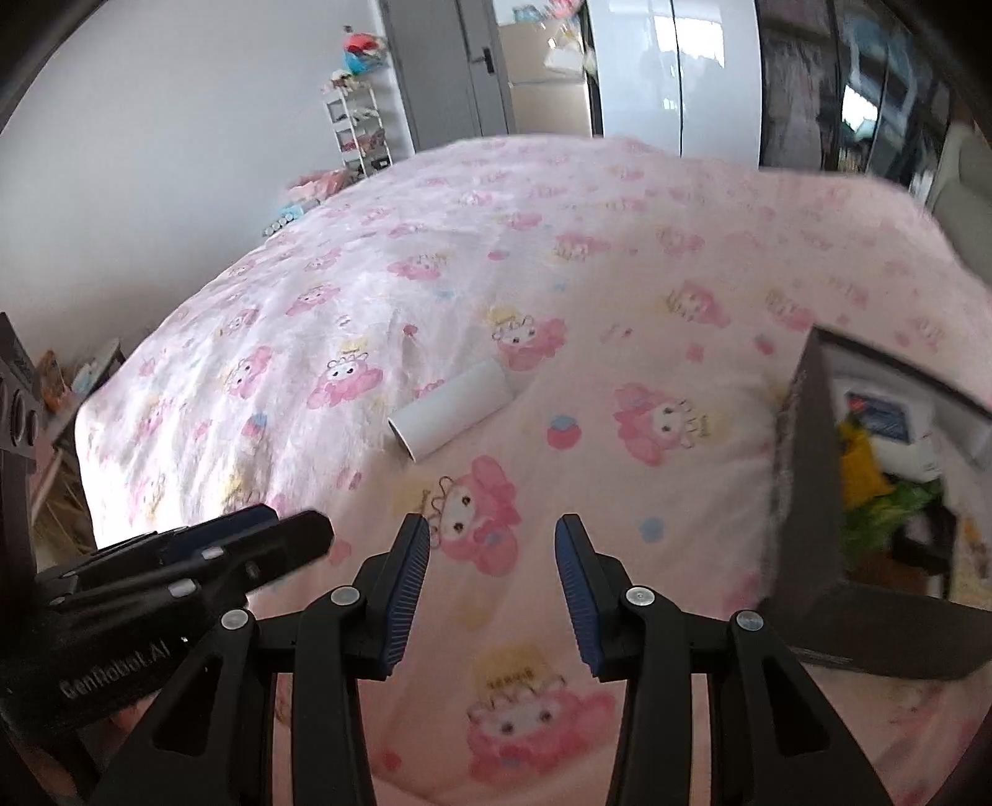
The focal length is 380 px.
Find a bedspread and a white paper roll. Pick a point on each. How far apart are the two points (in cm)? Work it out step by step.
Bedspread: pixel (620, 260), depth ≈ 46.1 cm
White paper roll: pixel (453, 409), depth ≈ 29.9 cm
Gap in the image plane ≈ 29.2 cm
Depth gap = 46.1 − 29.9 = 16.2 cm
Total distance = √(gap in the image plane² + depth gap²) = √(29.2² + 16.2²) = 33.4 cm
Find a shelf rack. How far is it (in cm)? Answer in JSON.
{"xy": [360, 130], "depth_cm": 181.4}
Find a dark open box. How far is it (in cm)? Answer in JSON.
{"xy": [813, 496], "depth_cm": 17.0}
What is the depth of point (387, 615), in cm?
7.4
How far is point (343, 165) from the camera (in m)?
1.956
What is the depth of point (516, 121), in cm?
161.0
